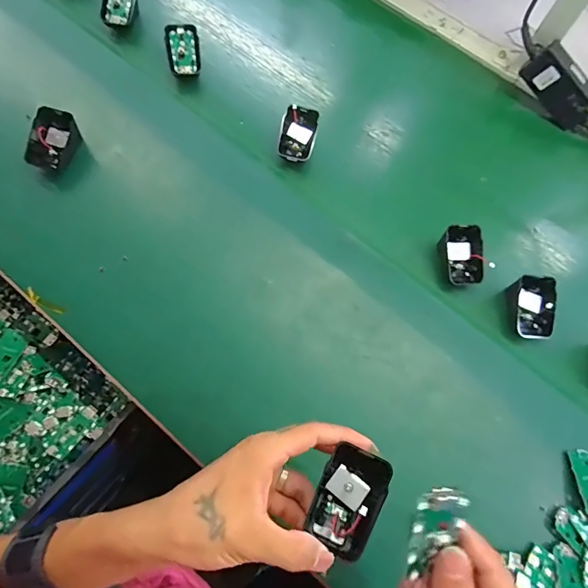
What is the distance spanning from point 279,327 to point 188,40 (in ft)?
1.35

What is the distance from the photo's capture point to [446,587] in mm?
224

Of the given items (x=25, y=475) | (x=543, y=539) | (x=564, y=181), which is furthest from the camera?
(x=564, y=181)

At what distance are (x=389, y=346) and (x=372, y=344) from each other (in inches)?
0.73

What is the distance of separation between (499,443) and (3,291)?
61.0cm

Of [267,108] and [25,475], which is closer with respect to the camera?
[25,475]

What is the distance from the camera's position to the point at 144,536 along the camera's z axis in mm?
242

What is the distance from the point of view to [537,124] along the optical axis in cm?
62.2

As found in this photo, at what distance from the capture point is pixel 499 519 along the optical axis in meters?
0.38

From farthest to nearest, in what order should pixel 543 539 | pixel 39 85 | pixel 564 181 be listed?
pixel 564 181 > pixel 39 85 > pixel 543 539

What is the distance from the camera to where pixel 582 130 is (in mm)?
597

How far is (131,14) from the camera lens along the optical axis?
57.1cm

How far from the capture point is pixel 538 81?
568 mm

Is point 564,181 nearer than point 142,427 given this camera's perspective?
No

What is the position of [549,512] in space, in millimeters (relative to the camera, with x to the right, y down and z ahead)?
(248, 212, 385)

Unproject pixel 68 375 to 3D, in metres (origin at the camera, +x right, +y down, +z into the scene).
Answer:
(-0.276, 0.101, 0.485)

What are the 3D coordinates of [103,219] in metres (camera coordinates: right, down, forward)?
(-0.216, -0.084, 0.447)

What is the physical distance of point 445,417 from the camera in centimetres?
41.0

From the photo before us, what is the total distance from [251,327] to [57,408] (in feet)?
0.85

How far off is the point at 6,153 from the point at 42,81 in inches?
4.80

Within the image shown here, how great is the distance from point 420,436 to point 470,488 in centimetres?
6.6

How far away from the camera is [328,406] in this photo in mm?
422
